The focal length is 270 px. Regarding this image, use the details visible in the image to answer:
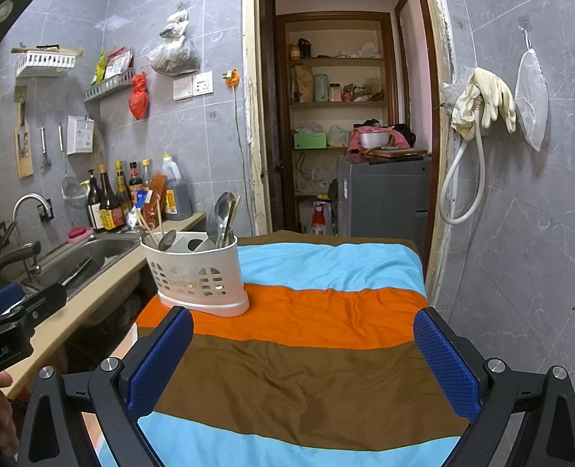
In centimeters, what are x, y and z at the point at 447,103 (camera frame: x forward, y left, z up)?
(68.3, -52.9, 43.7)

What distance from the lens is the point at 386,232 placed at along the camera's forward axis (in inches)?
51.63

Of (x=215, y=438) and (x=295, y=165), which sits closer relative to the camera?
(x=215, y=438)

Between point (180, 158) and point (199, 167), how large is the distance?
9.6 centimetres

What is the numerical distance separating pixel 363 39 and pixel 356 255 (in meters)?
2.101

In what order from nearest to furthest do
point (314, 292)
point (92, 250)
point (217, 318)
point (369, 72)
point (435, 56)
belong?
1. point (217, 318)
2. point (314, 292)
3. point (435, 56)
4. point (92, 250)
5. point (369, 72)

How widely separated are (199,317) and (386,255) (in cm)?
39.5

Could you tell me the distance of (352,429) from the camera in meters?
0.212

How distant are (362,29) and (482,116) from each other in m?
1.761

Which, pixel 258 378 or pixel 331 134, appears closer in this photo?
pixel 258 378

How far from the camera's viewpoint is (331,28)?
5.640ft

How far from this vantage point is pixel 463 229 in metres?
0.862

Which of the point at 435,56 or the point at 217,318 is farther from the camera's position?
the point at 435,56

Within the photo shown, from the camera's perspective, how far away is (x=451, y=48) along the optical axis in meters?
0.635

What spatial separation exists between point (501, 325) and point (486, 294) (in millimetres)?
147

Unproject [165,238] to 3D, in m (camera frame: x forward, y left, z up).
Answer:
(0.438, 0.219, -0.010)

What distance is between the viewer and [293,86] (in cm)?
189.5

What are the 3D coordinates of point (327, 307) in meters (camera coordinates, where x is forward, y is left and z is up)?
(0.434, -0.068, -0.126)

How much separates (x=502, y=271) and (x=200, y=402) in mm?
866

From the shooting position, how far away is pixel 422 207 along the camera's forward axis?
1.249m

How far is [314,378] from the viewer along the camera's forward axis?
0.942 ft

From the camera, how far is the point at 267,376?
0.295 metres

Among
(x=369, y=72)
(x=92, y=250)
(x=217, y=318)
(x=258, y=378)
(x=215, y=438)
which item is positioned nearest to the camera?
(x=215, y=438)
